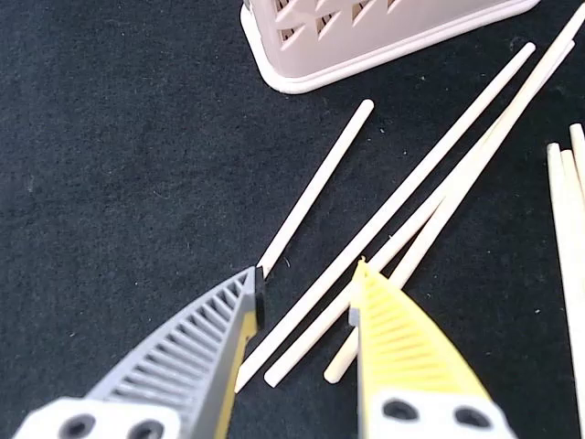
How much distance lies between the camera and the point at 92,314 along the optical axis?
0.562ft

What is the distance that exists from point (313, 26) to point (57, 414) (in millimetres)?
158

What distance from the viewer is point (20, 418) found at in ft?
0.526

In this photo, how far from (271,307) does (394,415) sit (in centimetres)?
8.4

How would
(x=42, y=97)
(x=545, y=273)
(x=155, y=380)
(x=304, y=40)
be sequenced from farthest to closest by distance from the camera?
(x=42, y=97), (x=304, y=40), (x=545, y=273), (x=155, y=380)

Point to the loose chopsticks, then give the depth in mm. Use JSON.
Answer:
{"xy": [439, 196], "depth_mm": 166}

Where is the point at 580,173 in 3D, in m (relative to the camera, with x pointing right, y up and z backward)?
(0.115, 0.016, -0.160)

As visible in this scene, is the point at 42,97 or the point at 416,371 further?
the point at 42,97

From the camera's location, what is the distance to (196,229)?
0.179 m

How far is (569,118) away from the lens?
0.565 feet

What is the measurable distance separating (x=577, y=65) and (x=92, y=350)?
0.237 m

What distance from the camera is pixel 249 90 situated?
0.663 feet

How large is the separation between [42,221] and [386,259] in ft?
0.505

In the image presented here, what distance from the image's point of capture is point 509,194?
6.47 inches

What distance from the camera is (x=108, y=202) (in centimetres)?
19.0

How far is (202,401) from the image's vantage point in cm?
7.7

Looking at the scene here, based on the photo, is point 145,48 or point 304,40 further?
point 145,48

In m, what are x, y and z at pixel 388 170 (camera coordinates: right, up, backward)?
(0.045, 0.018, -0.176)
